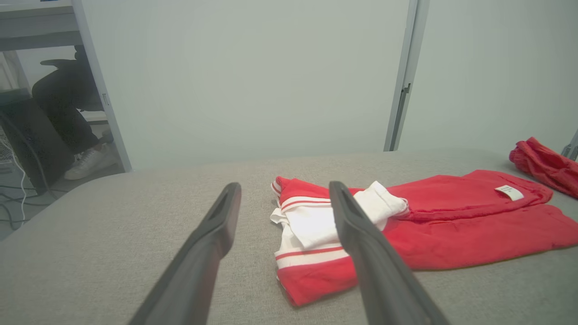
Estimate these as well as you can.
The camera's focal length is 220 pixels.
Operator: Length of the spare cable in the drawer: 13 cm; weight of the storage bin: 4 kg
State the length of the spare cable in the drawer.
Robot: 13 cm
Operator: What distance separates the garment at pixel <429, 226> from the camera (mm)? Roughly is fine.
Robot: 274 mm
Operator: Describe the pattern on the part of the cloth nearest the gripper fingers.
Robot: Red and white stripes
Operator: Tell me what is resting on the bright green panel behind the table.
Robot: The panel is whitish, not bright green.
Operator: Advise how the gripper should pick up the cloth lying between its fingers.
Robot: Pinch a raised fold of the fabric gently and lift slowly so it doesn't slip.
